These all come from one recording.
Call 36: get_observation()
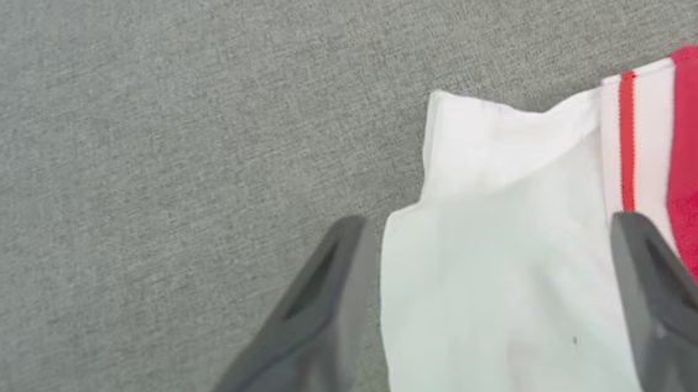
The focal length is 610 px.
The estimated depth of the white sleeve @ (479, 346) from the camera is 15.3 cm.
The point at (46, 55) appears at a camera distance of 25.3 cm.
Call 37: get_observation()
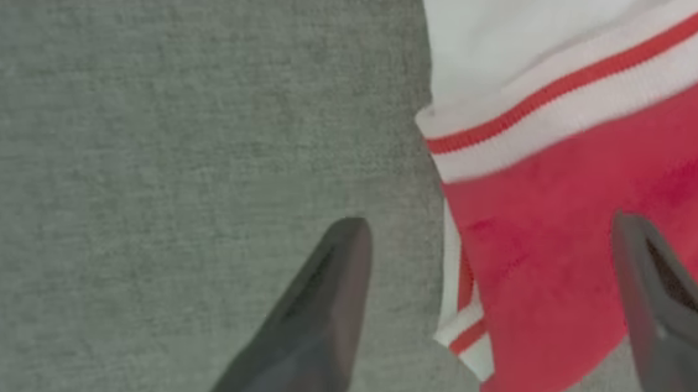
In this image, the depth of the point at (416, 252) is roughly 13.8 cm.
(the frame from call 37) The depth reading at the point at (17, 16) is 11.5 cm.
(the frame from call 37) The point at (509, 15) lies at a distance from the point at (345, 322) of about 6.1 cm.
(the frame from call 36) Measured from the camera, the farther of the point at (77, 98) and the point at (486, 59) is the point at (77, 98).
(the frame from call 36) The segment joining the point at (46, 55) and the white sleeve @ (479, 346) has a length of 19.7 cm.
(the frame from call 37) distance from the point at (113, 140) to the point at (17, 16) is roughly 2.6 cm
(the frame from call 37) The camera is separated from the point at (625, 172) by 12.5 cm.
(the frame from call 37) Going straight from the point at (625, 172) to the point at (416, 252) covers 5.0 cm.
